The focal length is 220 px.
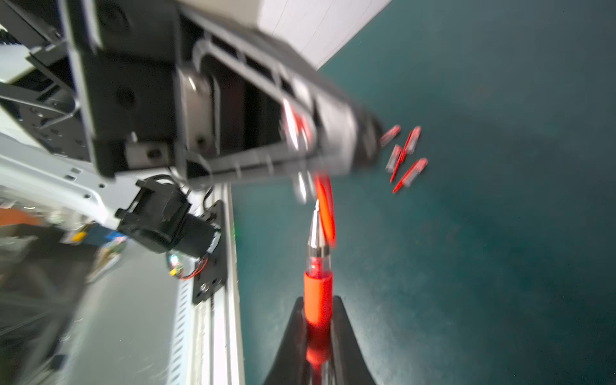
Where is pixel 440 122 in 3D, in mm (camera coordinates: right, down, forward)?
(163, -80, 281)

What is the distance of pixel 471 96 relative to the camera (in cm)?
27.6

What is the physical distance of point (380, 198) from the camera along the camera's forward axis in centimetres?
27.0

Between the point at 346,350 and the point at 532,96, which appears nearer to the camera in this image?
the point at 346,350

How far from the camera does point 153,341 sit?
1.176ft

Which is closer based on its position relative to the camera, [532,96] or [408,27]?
[532,96]

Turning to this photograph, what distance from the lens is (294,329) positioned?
0.246 ft

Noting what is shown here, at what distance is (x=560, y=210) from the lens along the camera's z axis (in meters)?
0.174

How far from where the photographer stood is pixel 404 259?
0.218 m

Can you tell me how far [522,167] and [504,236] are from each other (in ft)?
0.225

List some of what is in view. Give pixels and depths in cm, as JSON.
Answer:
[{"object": "pen", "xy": [317, 233], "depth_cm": 7.1}]

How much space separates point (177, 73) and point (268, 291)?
263 mm

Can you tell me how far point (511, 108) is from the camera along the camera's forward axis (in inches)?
9.44

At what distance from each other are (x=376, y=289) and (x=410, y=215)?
0.083 metres

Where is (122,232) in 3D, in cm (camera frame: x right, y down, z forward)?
(-27.0, 5.8, 30.2)

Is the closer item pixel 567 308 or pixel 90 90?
pixel 90 90

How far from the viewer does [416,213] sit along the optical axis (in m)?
0.236

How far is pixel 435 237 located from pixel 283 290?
7.33 inches
